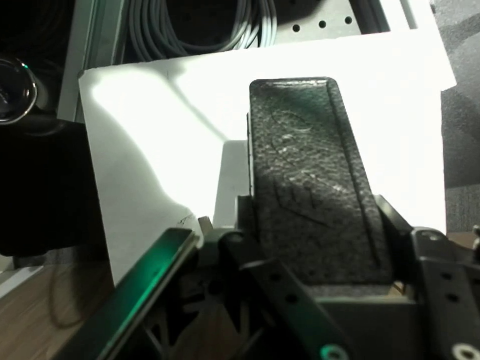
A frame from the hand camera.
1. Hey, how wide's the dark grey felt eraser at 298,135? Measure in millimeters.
49 mm
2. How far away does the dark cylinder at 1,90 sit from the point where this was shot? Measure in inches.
11.2 in
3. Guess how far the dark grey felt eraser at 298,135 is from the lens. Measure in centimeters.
16.6 cm
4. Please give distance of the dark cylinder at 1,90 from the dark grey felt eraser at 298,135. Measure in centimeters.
24.9 cm
